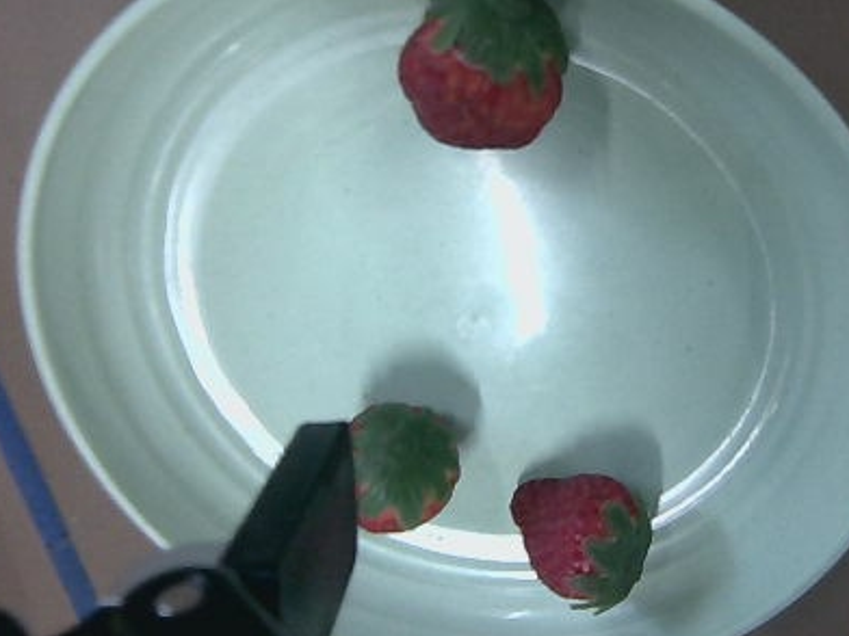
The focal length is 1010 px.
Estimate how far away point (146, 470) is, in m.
0.253
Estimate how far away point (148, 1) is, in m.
0.192
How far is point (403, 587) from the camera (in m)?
0.271
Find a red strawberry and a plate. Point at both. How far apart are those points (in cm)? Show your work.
Red strawberry: pixel (588, 531), depth: about 24.4 cm
Plate: pixel (659, 297), depth: about 23.1 cm
Gap across the image: about 6.0 cm
Depth gap = 24.4 - 23.1 = 1.3 cm
Distance = sqrt(gap across the image^2 + depth gap^2) = sqrt(6.0^2 + 1.3^2) = 6.1 cm
